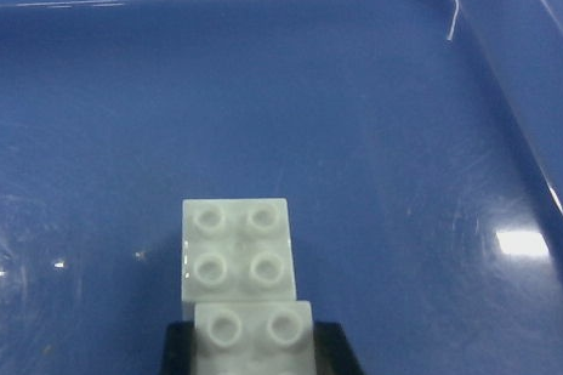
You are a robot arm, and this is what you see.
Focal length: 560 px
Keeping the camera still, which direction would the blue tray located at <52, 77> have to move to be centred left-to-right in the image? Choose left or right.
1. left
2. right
2.
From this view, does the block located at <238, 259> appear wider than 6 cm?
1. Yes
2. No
2.
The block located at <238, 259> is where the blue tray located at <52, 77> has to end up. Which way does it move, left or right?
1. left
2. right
2.
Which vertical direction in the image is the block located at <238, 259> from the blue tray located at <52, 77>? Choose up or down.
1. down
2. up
1.
